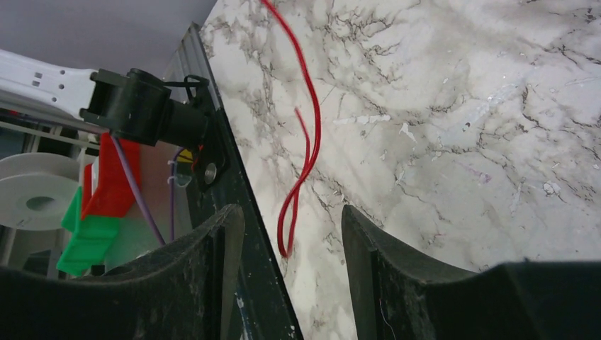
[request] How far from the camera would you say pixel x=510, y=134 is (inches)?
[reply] 7.3
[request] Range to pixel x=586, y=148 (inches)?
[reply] 6.3
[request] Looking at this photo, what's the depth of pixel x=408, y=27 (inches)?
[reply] 10.0
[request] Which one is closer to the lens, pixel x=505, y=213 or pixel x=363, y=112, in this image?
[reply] pixel x=505, y=213
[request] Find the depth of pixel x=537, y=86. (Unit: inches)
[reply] 7.1
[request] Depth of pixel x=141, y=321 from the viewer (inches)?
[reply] 2.3
